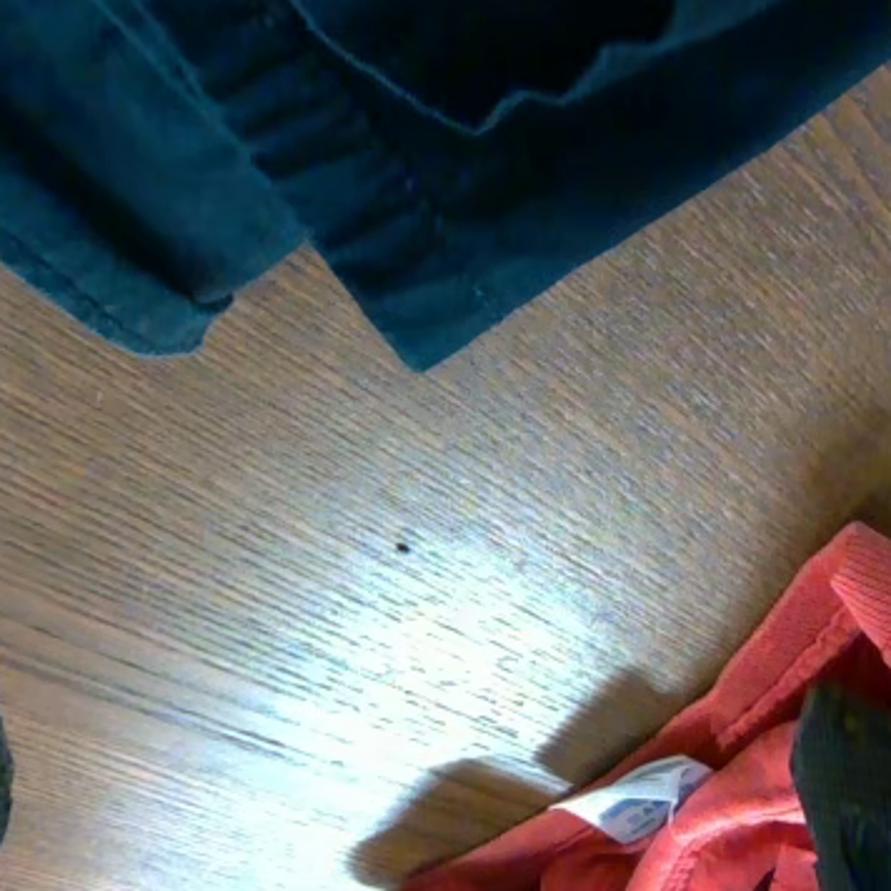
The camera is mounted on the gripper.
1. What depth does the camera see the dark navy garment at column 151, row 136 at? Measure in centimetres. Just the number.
9.0
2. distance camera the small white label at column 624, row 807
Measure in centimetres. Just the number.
20.3
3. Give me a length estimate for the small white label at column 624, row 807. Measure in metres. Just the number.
0.033
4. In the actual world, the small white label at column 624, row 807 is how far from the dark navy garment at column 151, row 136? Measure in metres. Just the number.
0.188
